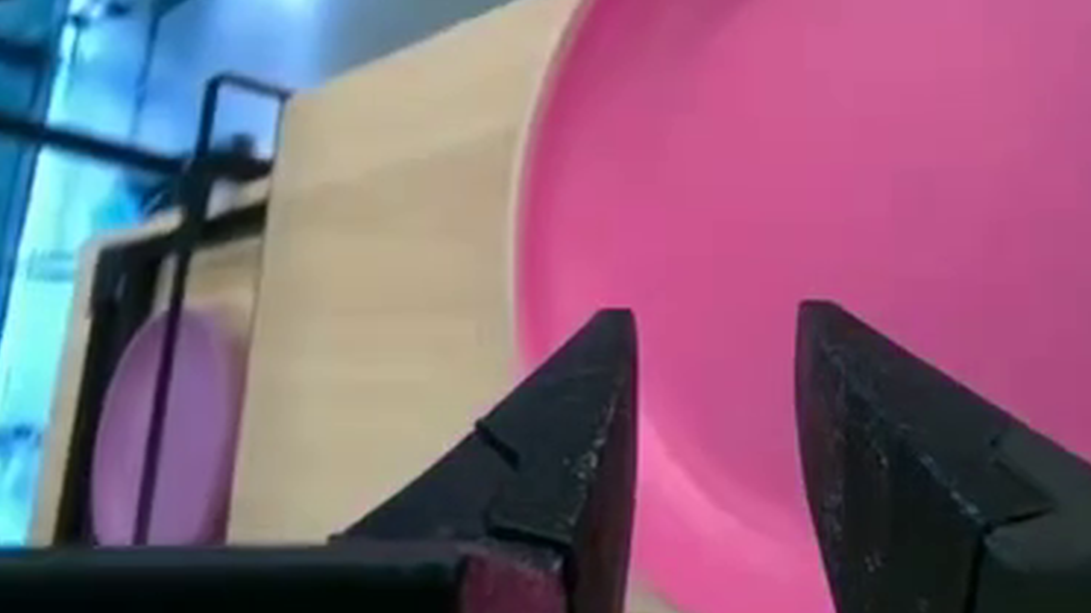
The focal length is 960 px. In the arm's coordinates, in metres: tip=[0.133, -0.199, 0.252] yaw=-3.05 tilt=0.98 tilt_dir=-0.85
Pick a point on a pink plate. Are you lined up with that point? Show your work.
Pink plate: pixel (992, 121)
Where the gripper would land if lowered straight down: (1057, 432)
Error right in the picture: about -0.003 m
Error up in the picture: about 0.068 m
Picture right, in the arm's axes = (cos(yaw), sin(yaw)) = (cos(-3.05), sin(-3.05)) = (-0.996, -0.091)
Picture up, in the arm's axes = (-sin(yaw), cos(yaw)) = (0.091, -0.996)
Move = error right * picture right + error up * picture up = -0.003 * (-0.996, -0.091) + 0.068 * (0.091, -0.996) = (0.009, -0.067) m
Goal = tip + move = (0.133, -0.199) + (0.009, -0.067) = (0.142, -0.266) m
Length of the move = sqrt(0.009^2 + (-0.067)^2) = 0.068 m
Lined up (within 0.02 m)? 0.068 >= 0.02, so no
